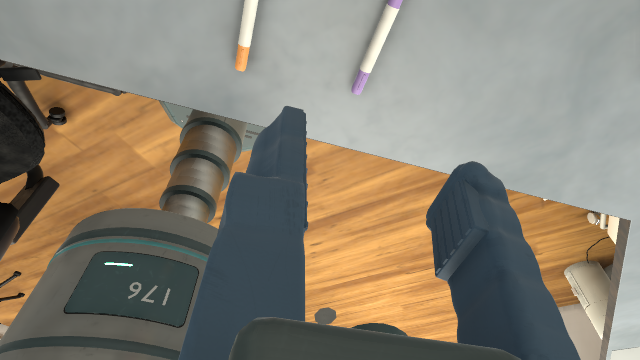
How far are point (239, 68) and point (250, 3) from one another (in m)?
0.082

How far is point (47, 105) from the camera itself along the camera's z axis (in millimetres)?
1365

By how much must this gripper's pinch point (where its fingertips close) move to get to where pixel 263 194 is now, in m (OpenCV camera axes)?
(-0.005, 0.020, -0.062)

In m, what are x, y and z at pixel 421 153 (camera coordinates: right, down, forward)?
(0.164, -0.043, 0.557)

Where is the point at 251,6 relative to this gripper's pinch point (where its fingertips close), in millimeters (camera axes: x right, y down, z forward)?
(-68, -180, 238)

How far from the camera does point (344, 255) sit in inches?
82.61

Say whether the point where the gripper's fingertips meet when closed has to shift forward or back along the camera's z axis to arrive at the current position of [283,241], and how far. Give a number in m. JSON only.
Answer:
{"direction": "back", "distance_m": 0.073}

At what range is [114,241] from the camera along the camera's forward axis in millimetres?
500

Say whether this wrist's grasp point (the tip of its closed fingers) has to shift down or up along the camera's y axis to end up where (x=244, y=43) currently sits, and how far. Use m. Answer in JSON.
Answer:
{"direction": "up", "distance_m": 0.150}

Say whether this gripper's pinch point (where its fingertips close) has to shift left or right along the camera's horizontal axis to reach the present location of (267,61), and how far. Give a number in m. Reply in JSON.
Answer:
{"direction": "left", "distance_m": 0.059}

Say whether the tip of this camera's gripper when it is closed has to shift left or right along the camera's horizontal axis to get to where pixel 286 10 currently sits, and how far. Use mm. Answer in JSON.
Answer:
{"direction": "left", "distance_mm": 30}

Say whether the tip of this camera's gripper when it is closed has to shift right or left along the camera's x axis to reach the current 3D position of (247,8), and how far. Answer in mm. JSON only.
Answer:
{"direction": "left", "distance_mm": 73}

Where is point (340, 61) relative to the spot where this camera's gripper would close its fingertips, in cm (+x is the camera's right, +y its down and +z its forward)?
(3.6, -13.9, 29.8)

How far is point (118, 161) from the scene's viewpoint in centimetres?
157.1

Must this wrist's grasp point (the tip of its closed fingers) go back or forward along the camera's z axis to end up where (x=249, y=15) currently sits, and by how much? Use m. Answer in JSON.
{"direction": "forward", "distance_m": 0.245}

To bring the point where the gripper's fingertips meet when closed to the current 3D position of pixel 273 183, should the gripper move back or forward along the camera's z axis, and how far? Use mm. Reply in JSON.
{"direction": "back", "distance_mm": 57}

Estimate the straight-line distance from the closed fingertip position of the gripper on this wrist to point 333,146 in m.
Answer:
1.363

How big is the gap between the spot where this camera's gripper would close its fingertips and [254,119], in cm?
38.0
